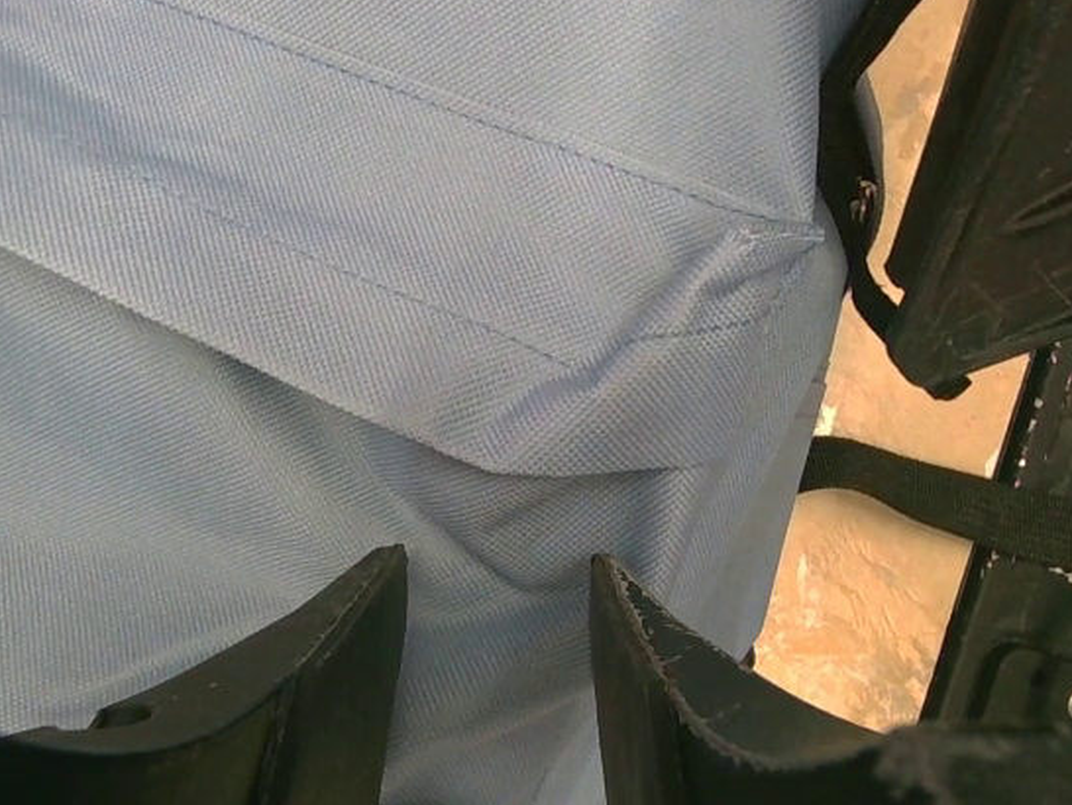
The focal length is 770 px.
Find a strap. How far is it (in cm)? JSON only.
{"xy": [1063, 533], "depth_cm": 28.8}
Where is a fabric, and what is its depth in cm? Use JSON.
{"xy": [299, 271], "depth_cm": 13.7}
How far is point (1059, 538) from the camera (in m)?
0.29
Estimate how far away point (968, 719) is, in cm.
29.3
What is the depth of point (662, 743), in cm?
7.3
